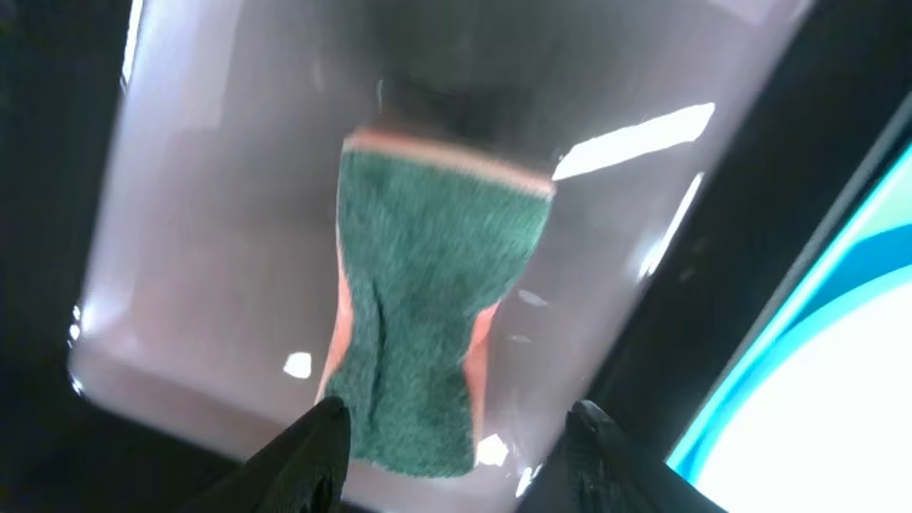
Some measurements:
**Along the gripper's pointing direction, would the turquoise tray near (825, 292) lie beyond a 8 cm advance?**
No

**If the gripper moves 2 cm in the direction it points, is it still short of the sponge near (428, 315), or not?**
Yes

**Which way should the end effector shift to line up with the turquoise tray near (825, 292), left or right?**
right

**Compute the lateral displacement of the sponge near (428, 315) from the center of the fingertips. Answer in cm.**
0.7 left

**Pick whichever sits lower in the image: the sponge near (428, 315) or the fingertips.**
The fingertips

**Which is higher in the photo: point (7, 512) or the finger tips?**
The finger tips

